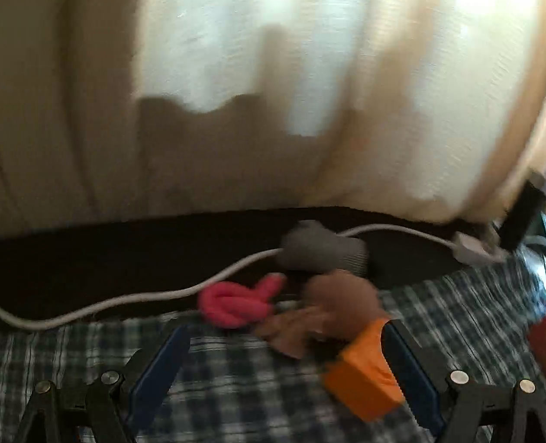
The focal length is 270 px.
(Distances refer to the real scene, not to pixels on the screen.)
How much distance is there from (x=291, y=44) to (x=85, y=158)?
251 mm

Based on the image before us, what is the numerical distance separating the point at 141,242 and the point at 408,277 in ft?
1.090

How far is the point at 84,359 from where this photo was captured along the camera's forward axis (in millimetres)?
162

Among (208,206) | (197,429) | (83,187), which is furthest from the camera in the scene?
(208,206)

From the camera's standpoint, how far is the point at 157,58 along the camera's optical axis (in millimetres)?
209

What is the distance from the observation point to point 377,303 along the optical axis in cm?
19.9

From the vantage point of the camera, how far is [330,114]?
0.893 ft

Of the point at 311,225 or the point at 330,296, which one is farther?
the point at 311,225

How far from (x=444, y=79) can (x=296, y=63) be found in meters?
0.165

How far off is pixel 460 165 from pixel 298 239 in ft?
0.786

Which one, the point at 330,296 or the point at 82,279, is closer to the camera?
the point at 330,296

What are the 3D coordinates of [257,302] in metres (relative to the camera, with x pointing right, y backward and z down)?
(-0.013, -0.216, 0.068)

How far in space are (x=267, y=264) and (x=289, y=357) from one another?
0.113 m

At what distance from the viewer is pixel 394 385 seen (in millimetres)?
137

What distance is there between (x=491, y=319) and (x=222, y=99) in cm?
42.9

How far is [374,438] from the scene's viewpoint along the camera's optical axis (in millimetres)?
143

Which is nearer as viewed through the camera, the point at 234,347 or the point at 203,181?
the point at 234,347

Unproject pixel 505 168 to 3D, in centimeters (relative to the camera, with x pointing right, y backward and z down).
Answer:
(39.8, -32.5, -10.6)

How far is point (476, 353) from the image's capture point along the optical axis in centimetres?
20.9

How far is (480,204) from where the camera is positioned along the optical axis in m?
0.386

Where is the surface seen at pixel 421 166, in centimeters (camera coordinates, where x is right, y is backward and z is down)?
(18.3, -29.3, -7.3)

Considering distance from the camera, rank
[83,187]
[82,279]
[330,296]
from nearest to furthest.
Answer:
1. [330,296]
2. [82,279]
3. [83,187]

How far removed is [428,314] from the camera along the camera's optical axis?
25.6cm
